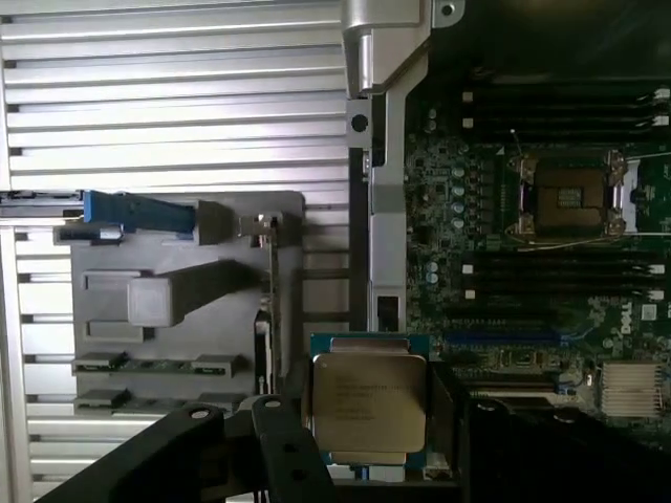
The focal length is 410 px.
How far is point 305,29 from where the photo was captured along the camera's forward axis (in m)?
0.359

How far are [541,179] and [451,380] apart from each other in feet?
0.890

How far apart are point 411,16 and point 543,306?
259 mm

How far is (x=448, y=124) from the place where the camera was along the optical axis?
340mm

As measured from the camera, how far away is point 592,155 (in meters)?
0.335

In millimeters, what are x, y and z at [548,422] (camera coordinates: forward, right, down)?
(94, 50, 39)

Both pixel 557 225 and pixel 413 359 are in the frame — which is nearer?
pixel 413 359

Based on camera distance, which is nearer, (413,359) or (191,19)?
(413,359)

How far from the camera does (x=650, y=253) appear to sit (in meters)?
0.337

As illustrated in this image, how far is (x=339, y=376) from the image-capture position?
0.455 feet

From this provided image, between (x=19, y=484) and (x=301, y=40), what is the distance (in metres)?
0.507

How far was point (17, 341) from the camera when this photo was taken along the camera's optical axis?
39.8cm

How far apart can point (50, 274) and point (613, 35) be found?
0.490m

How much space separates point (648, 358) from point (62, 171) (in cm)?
54.9

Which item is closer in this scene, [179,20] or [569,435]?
[569,435]

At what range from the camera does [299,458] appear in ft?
0.263

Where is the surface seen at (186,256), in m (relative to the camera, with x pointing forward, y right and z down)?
(0.374, -0.135, 0.000)

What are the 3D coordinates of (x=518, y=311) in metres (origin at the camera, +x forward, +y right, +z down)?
(0.347, 0.155, 0.047)

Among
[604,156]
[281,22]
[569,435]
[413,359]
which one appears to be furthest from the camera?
[281,22]

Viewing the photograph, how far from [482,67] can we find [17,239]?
17.49 inches

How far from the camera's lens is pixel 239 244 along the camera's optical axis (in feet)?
1.212

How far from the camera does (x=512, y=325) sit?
34.9cm

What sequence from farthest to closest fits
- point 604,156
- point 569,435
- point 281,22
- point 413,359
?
1. point 281,22
2. point 604,156
3. point 413,359
4. point 569,435
